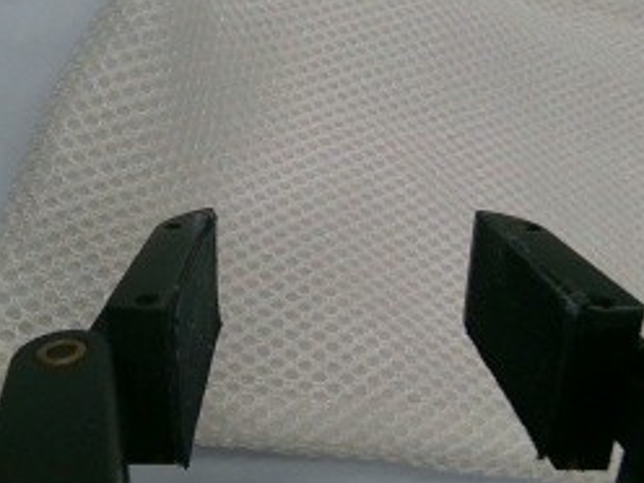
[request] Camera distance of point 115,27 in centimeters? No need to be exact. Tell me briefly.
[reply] Its depth is about 17 cm.
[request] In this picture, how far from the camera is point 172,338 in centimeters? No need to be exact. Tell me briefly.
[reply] Close to 7 cm.
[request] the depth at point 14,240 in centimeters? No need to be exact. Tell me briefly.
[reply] Close to 14 cm.
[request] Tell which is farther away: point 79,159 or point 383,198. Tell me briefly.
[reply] Point 383,198 is the farther one.
